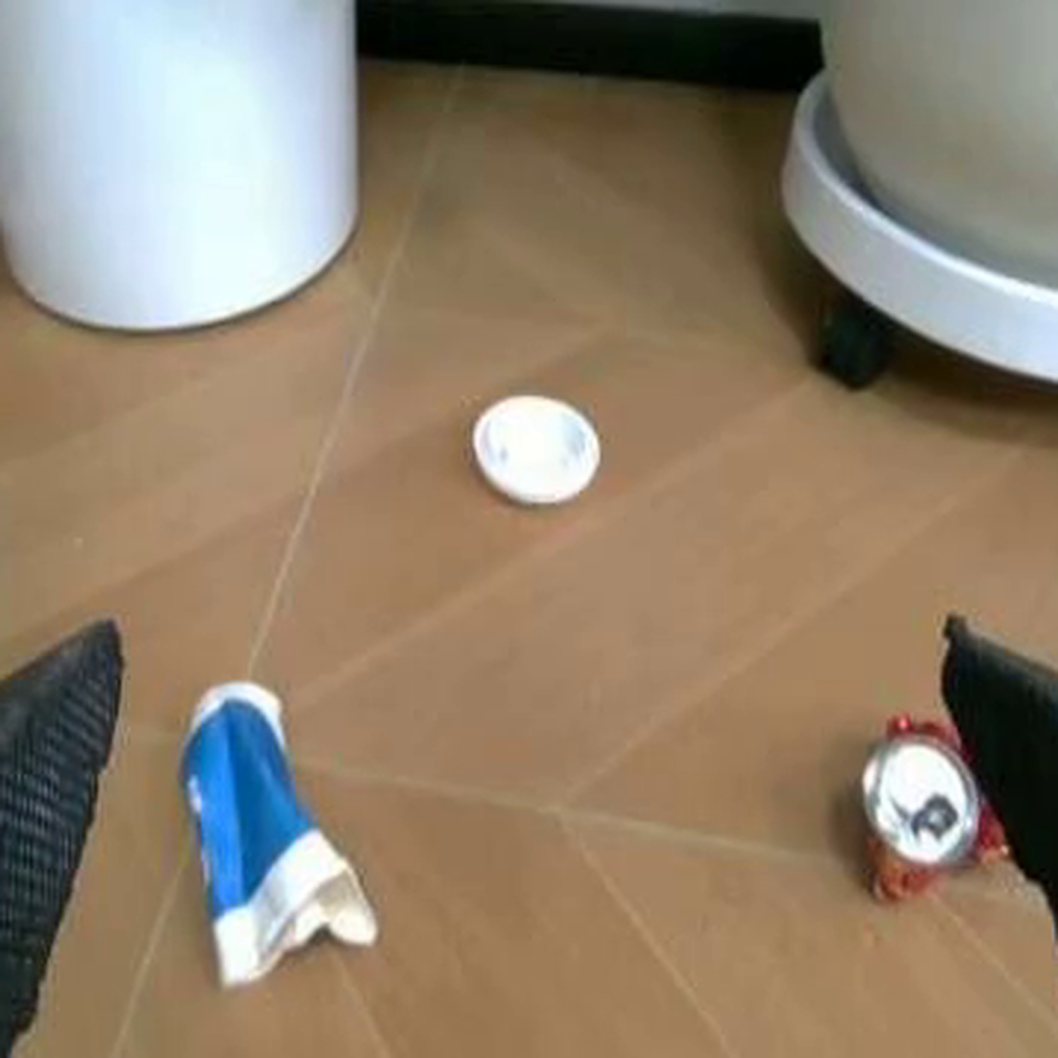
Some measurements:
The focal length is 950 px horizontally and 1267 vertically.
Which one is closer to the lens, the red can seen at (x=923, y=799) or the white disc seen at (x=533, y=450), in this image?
The red can
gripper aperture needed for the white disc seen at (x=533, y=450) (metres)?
About 0.094 metres
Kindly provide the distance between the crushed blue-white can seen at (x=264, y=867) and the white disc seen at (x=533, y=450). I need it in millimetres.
About 339 millimetres
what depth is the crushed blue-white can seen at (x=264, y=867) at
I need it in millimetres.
About 475 millimetres
